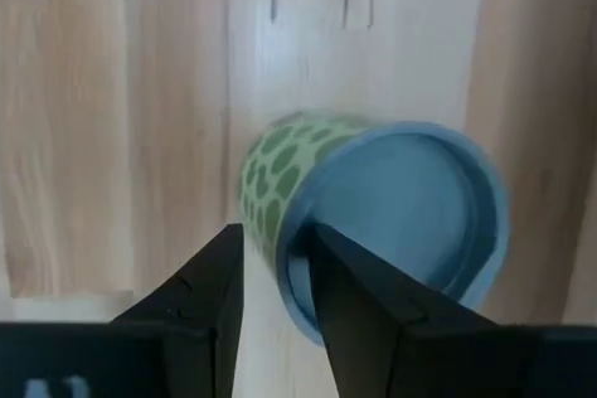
With the gripper as reference, the green-spotted can sits to the right.
In gripper coordinates, the vertical delta from the gripper's pointing axis to the green-spotted can is 0.014 m up.
The approach depth from the fingertips to the green-spotted can is about 0.010 m.
